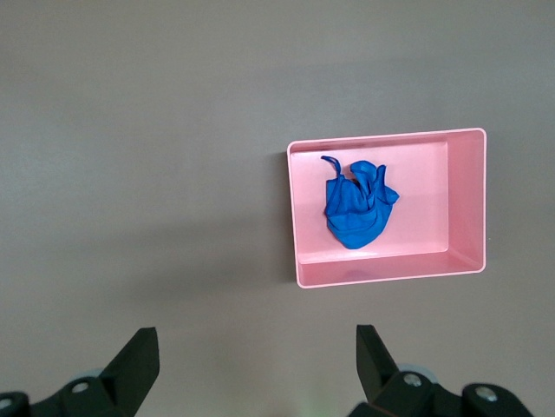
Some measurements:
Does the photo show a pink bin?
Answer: yes
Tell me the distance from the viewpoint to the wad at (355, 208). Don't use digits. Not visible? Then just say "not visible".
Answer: twenty-four inches
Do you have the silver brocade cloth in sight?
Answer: no
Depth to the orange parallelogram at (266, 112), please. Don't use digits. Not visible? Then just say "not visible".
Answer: not visible
